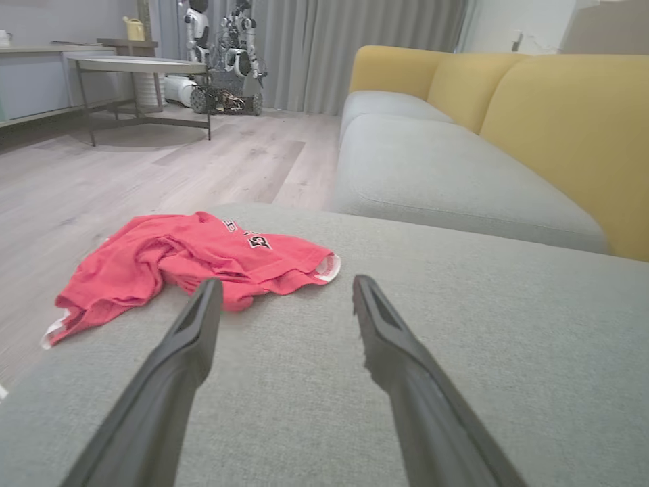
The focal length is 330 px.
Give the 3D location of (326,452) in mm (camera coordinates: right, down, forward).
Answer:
(1, 135, 206)

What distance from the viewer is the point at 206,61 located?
10.775 ft

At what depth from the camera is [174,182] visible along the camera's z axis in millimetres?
1518

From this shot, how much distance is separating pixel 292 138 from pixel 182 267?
2.426m

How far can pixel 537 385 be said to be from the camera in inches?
10.61

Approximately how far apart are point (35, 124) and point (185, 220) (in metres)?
2.714

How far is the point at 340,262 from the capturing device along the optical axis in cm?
36.2

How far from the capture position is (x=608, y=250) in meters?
0.741

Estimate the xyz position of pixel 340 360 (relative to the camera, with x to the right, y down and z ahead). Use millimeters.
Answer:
(13, 95, 265)

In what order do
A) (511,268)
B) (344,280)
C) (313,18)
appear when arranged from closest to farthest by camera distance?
(344,280) < (511,268) < (313,18)

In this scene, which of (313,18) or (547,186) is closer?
(547,186)

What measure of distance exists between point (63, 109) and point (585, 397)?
105.16 inches

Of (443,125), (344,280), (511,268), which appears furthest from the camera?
(443,125)

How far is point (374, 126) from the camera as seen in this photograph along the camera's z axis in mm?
1306

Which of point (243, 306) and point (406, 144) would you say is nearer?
point (243, 306)

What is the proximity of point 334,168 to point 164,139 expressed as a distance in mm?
1151

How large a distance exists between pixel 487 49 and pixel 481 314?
2.857 metres

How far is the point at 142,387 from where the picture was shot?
2.45 inches

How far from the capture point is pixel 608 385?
27.8cm

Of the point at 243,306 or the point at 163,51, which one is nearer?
the point at 243,306

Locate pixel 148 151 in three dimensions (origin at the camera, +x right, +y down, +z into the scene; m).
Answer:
(-1.044, -0.548, 1.870)

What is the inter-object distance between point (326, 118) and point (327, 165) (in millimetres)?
1721

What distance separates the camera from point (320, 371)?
255 mm
